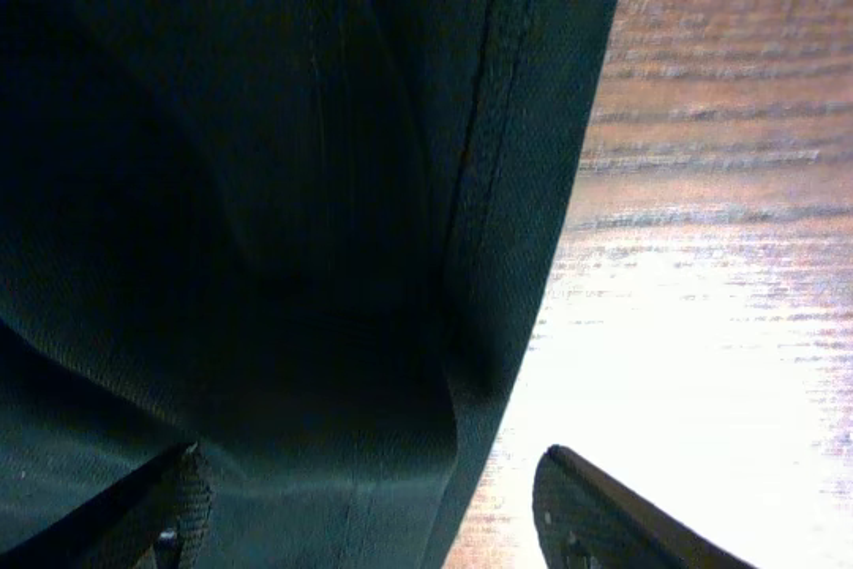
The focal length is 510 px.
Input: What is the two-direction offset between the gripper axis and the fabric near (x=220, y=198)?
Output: left: 29 mm, up: 45 mm
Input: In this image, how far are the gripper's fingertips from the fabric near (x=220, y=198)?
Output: 58 mm
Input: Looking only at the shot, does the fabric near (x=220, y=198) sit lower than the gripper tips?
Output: no
